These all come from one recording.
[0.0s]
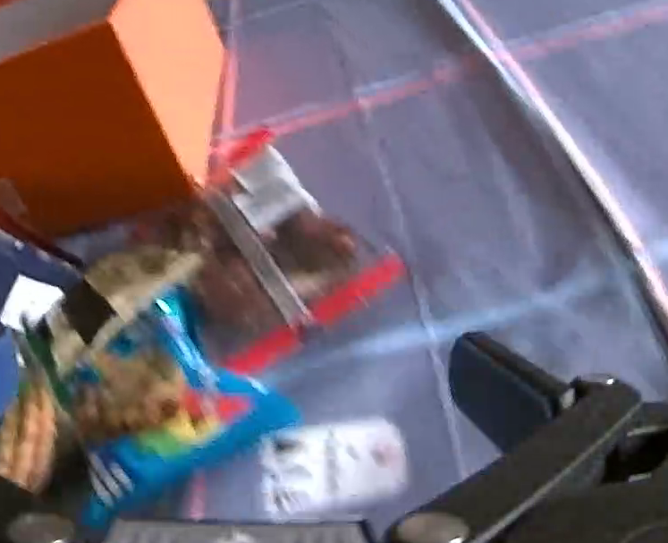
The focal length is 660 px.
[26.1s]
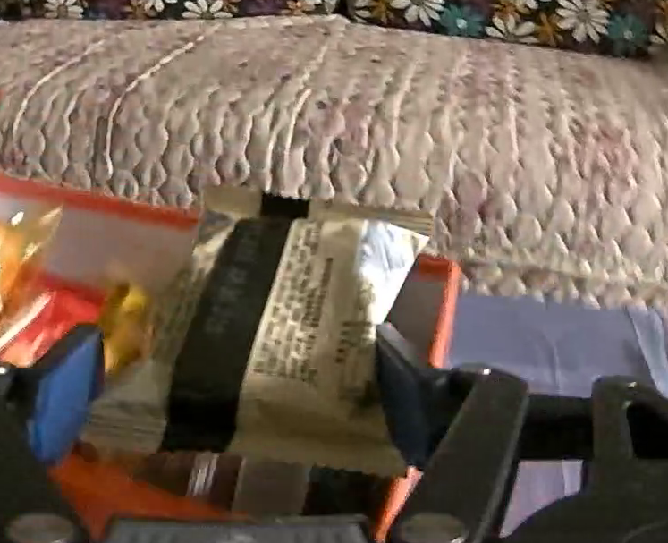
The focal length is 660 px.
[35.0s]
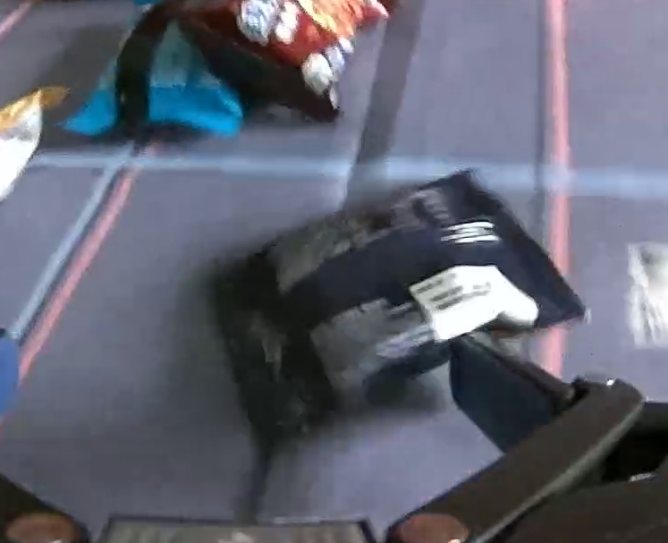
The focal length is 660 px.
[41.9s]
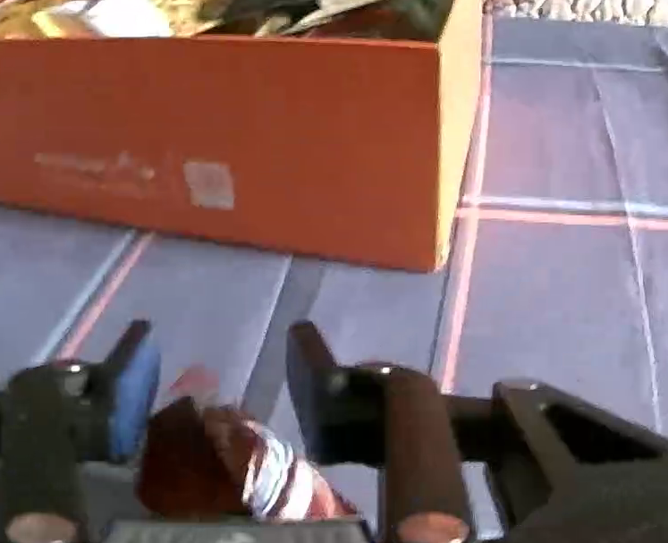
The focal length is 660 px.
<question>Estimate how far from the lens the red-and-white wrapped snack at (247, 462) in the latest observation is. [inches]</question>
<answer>Approximately 4.4 inches</answer>
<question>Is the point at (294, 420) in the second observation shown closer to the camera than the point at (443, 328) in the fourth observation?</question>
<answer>Yes</answer>
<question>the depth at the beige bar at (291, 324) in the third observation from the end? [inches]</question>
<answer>Approximately 5.2 inches</answer>
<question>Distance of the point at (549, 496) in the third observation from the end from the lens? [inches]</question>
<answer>Approximately 11.9 inches</answer>
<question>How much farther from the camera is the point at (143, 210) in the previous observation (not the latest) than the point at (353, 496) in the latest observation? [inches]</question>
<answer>1.3 inches</answer>
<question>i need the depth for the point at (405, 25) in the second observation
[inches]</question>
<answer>Approximately 44.7 inches</answer>
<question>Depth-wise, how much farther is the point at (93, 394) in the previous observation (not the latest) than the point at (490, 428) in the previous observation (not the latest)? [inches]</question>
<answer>Approximately 2.3 inches</answer>
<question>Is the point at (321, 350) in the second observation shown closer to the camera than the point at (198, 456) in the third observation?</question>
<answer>Yes</answer>
